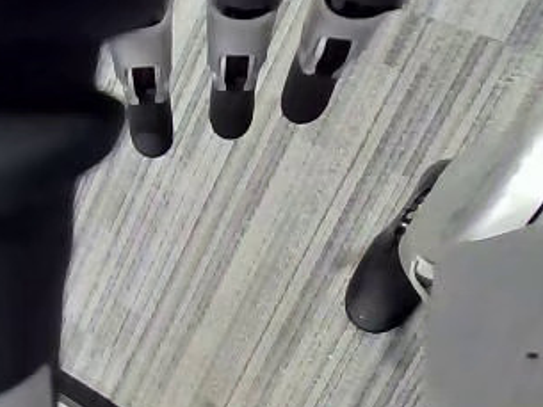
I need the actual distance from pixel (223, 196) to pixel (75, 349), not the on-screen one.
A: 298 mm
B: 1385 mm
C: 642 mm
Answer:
A
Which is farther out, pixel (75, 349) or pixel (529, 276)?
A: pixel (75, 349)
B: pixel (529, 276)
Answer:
A
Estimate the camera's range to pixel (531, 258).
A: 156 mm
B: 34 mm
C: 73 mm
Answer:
A
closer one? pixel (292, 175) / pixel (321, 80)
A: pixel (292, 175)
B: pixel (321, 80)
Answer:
B
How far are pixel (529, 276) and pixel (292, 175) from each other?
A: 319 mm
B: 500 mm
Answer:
B
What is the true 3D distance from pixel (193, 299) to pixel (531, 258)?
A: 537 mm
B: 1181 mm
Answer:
A
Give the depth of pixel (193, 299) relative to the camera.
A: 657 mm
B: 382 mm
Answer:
A
